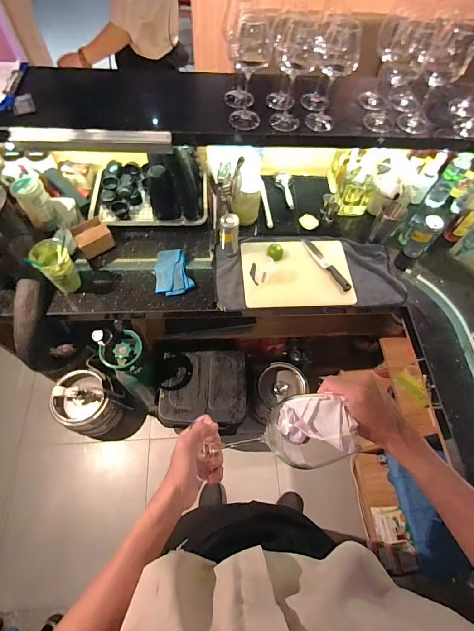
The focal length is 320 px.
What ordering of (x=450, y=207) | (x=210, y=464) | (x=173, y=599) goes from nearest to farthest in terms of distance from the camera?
(x=173, y=599)
(x=210, y=464)
(x=450, y=207)

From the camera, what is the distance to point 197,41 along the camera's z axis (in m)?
1.93

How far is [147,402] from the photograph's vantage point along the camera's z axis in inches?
53.08

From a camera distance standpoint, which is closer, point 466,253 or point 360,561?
point 360,561

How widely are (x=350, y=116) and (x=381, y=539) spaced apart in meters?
1.41

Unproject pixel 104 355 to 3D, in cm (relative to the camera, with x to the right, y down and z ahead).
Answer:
(-41.8, 12.5, 101.9)

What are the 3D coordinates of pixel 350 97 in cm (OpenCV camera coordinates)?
(31.8, -61.5, 90.9)

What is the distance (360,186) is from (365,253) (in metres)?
0.23

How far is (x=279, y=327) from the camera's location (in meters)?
1.18

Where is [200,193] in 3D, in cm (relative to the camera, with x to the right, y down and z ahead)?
(-12.6, -42.7, 113.0)

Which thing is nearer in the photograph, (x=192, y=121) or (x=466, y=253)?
(x=466, y=253)

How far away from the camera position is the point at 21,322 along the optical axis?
887 mm

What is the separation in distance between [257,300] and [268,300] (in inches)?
1.52

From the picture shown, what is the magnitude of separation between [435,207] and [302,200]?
49.4 cm

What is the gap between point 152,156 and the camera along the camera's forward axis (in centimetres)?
97.0

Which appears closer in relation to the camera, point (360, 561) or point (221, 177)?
point (360, 561)

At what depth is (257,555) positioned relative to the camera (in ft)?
1.26

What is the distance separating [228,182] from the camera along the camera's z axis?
0.96 m

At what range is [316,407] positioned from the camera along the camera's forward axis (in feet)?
1.37

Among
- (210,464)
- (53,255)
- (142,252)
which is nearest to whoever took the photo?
(210,464)

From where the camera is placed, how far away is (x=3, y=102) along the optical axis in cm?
82.1

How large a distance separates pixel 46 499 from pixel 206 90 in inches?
82.35

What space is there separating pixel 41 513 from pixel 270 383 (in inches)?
41.75
